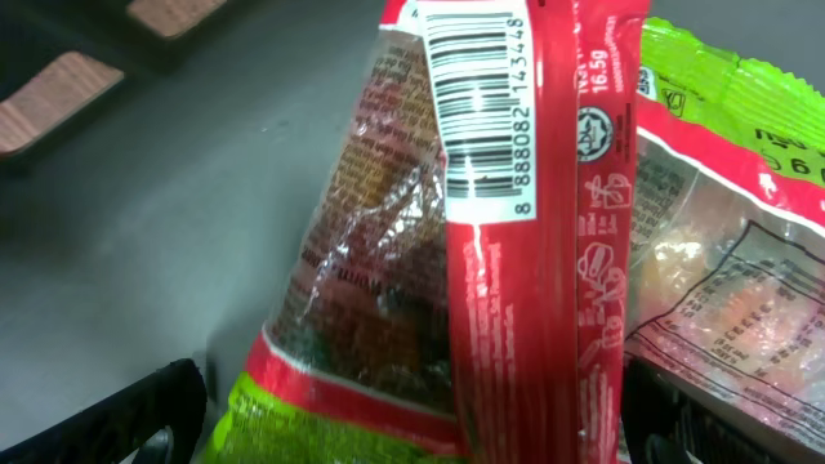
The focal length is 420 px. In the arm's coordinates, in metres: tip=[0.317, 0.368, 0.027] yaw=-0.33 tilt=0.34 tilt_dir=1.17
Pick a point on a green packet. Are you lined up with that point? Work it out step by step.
Green packet: pixel (723, 90)
Going straight down, the gripper lands at: (409, 381)
Offset right in the image ≈ 0.065 m
Offset up in the image ≈ 0.064 m
Image right, in the arm's axes = (cos(yaw), sin(yaw)) = (cos(-0.33), sin(-0.33)) = (0.946, -0.324)
Image up, in the arm's axes = (-sin(yaw), cos(yaw)) = (0.324, 0.946)
Move = offset right * image right + offset up * image up = 0.065 * (0.946, -0.324) + 0.064 * (0.324, 0.946) = (0.082, 0.039) m
Goal = tip + move = (0.317, 0.368) + (0.082, 0.039) = (0.399, 0.407) m
Distance to move = sqrt(0.082^2 + 0.039^2) = 0.091 m
Lined up (within 0.02 m)? 0.091 >= 0.02, so no
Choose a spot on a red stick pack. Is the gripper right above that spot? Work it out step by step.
Red stick pack: pixel (609, 284)
Going straight down, the gripper lands at: (409, 381)
Offset right in the image ≈ 0.033 m
Offset up in the image ≈ 0.028 m
Image right, in the arm's axes = (cos(yaw), sin(yaw)) = (cos(-0.33), sin(-0.33)) = (0.946, -0.324)
Image up, in the arm's axes = (-sin(yaw), cos(yaw)) = (0.324, 0.946)
Move = offset right * image right + offset up * image up = 0.033 * (0.946, -0.324) + 0.028 * (0.324, 0.946) = (0.040, 0.016) m
Goal = tip + move = (0.317, 0.368) + (0.040, 0.016) = (0.357, 0.384) m
Distance to move = sqrt(0.040^2 + 0.016^2) = 0.043 m
Lined up (within 0.02 m)? 0.043 >= 0.02, so no
